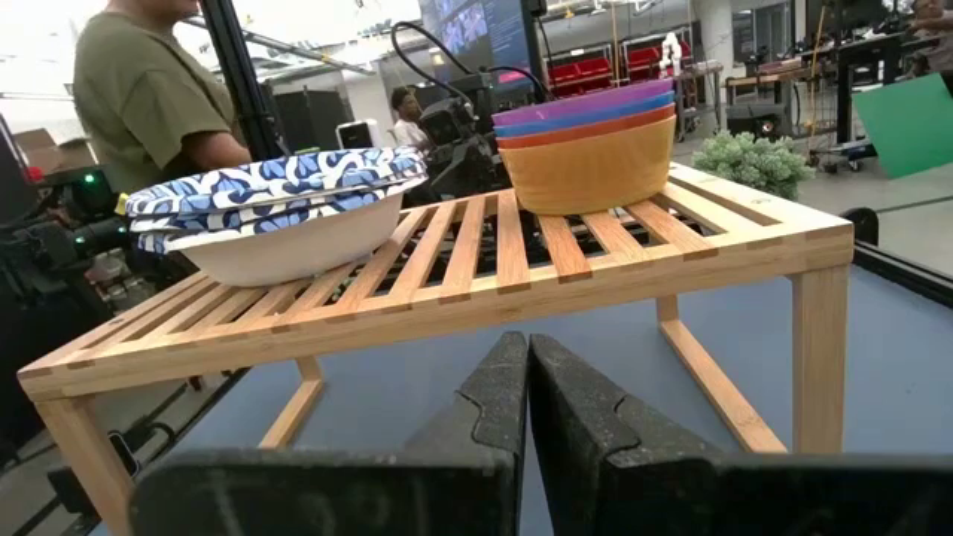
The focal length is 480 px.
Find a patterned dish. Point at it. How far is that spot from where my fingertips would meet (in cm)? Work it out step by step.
Where the fingertips would meet: pixel (531, 351), depth ~ 10.9 cm
Patterned dish: pixel (265, 183), depth ~ 25.3 cm
Forward = object depth - fingertip depth = 25.3 - 10.9 = 14.4 cm
Right of the fingertips ~ -12.7 cm
Down from the fingertips ~ -6.4 cm
Straight-line distance = sqrt(forward**2 + right**2 + down**2) = sqrt(14.4**2 + (-12.7)**2 + (-6.4)**2) = 20.2 cm
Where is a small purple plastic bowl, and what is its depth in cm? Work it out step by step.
Location: (646, 90)
Opposite edges: (495, 122), (671, 86)
Apparent size = sqrt((671 - 495)**2 + (122 - 86)**2) = 180 px
True size ~ 10.4 cm
Depth = focal length * true size / apparent size = 480 * 10.4 / 180 = 27.7 cm
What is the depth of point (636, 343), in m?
0.459
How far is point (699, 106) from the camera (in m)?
4.747
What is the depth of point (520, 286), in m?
0.210
